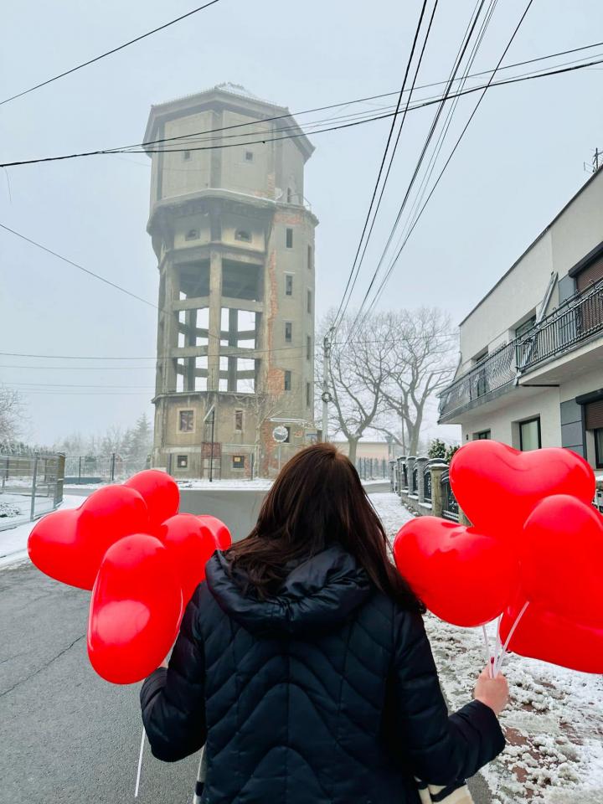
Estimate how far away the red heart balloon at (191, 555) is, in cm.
198.3
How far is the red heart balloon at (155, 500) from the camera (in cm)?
225.6
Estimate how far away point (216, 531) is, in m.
2.113
